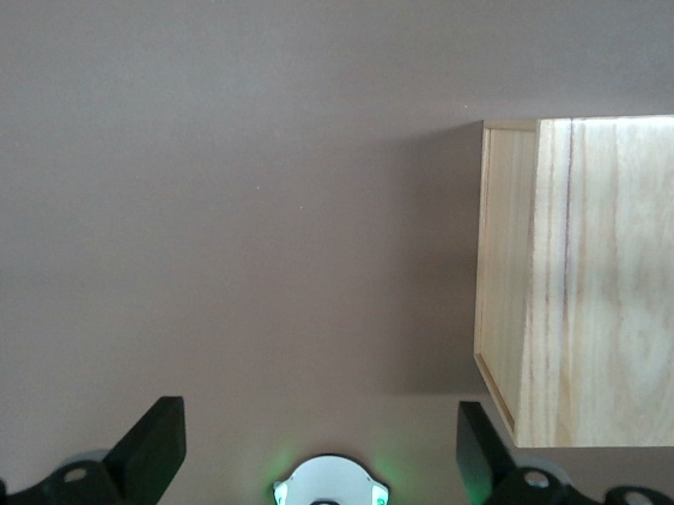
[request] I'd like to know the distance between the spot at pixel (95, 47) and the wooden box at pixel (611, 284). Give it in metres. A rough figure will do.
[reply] 0.68 m.
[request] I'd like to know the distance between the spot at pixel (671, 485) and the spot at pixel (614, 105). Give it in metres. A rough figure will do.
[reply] 0.61 m.
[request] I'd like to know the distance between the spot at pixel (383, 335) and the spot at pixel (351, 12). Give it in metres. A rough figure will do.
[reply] 0.45 m.
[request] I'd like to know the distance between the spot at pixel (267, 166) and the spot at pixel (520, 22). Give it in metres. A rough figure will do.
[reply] 0.37 m.
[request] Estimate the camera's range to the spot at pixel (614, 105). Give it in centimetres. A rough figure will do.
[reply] 59 cm.
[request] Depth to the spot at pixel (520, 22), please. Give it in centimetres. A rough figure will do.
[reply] 57 cm.
